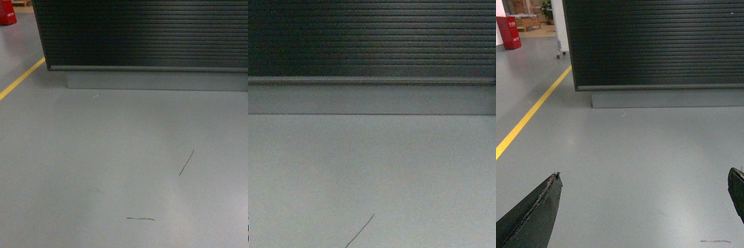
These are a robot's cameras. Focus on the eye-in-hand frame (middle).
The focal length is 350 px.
How far does the point at (362, 47) sit from the point at (394, 47)? (in feet) Answer: 0.4 ft.
What's the distance to the point at (473, 89) from the camera position? (in feet) Answer: 4.6 ft.
does the camera sit more than 10 ft from the point at (362, 47) Answer: No.
camera to the point at (394, 47) distance pls
(in feet) Answer: 4.2 ft.
what is distance of the point at (442, 39) to the camera
(in feet) Answer: 4.2 ft.
So how far away from us is the point at (289, 47) in this picture? (in feet) Answer: 4.2 ft.
Estimate depth: the point at (398, 71). (in feet) Answer: 4.4 ft.
How far does the camera sit from the point at (474, 67)? (in feet) Answer: 4.4 ft.
